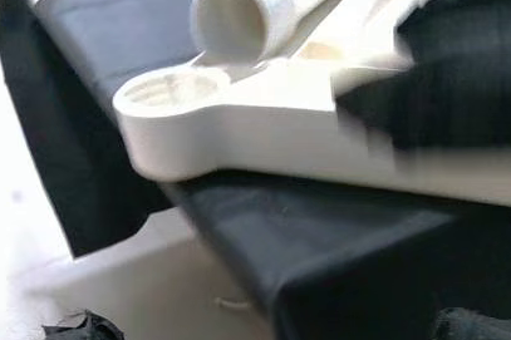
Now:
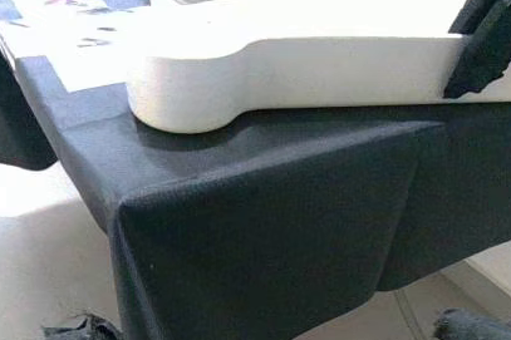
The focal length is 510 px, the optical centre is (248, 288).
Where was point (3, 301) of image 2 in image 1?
out of view
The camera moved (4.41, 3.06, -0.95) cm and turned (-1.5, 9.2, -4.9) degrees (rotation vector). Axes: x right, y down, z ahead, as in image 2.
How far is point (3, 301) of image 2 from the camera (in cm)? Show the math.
Match in image 1: out of view, so can't triangulate
Depth ≈ 103.1 cm
